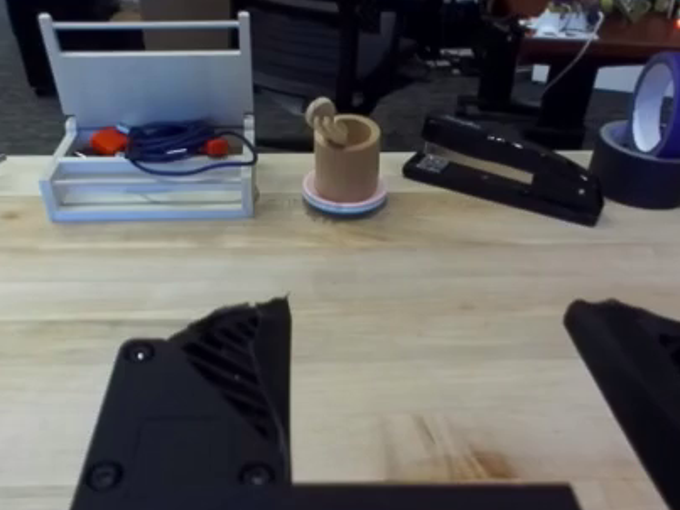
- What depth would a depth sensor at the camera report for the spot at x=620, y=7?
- About 1485 mm
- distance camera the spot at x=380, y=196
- About 564 mm
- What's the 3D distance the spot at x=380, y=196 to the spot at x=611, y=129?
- About 241 mm
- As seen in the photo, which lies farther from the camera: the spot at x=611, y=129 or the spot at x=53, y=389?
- The spot at x=611, y=129
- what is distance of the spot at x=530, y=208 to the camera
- About 581 mm
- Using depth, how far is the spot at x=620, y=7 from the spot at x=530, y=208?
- About 1146 mm
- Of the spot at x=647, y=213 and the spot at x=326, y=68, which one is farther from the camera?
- The spot at x=326, y=68
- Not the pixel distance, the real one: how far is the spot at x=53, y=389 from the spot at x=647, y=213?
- About 519 mm
